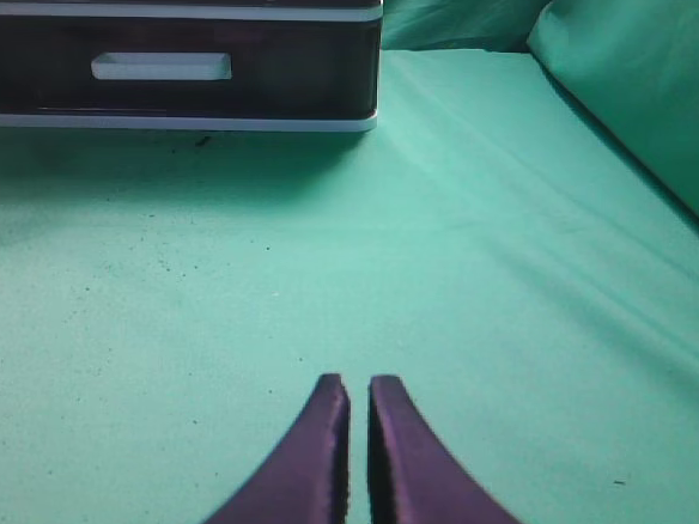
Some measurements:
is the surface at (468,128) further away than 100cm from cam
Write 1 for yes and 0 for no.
0
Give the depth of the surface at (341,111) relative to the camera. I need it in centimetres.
48
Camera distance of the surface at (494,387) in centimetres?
29
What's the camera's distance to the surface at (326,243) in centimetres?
37
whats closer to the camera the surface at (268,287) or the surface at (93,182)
surface at (268,287)
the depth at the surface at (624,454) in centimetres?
26
